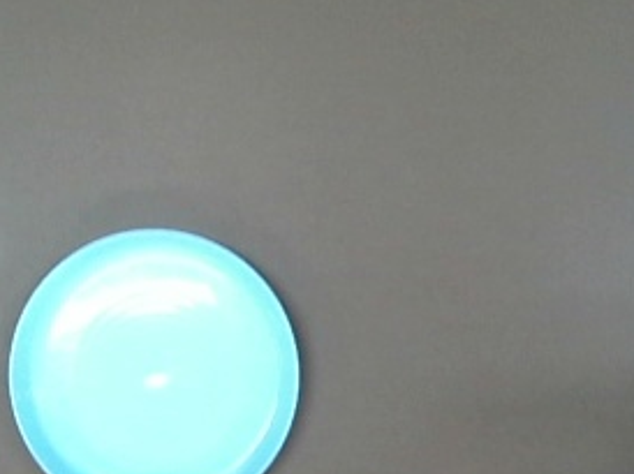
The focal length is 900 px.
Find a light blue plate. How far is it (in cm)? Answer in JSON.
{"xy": [156, 375], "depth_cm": 58.0}
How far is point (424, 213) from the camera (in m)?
0.579
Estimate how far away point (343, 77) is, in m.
0.578
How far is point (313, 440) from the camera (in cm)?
58.6
